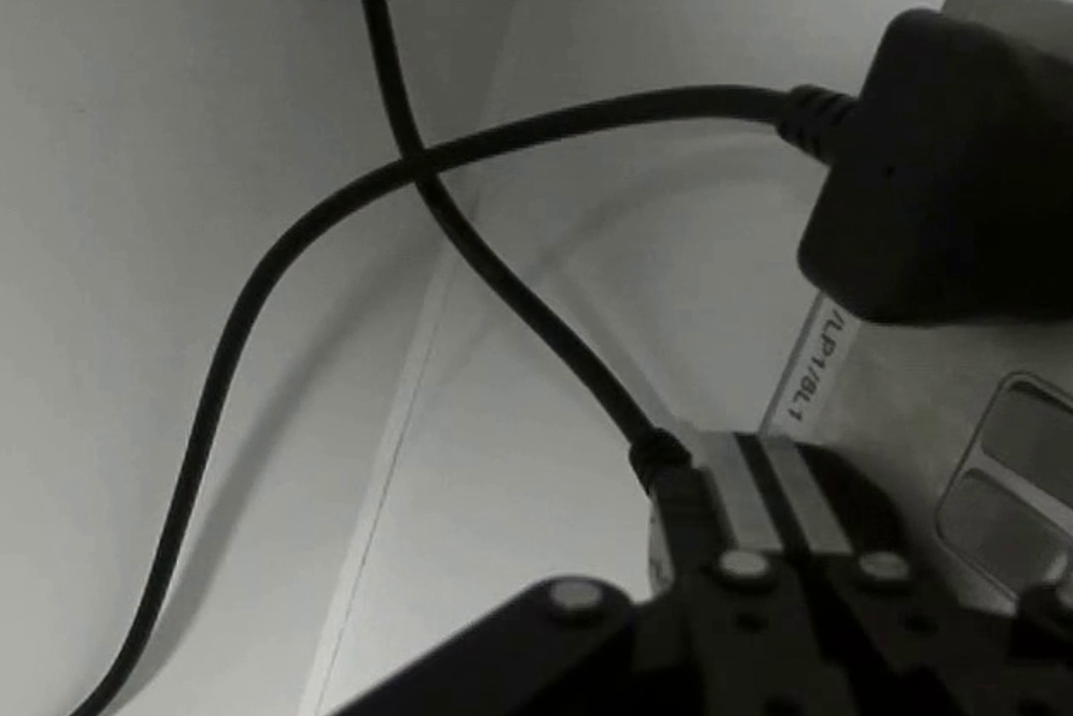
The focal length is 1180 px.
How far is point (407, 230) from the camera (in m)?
0.376
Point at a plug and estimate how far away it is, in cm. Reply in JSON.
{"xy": [981, 220], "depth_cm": 17.9}
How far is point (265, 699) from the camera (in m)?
0.440
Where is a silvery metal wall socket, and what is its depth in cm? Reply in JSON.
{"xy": [1049, 435], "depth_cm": 18.7}
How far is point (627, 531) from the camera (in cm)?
29.1
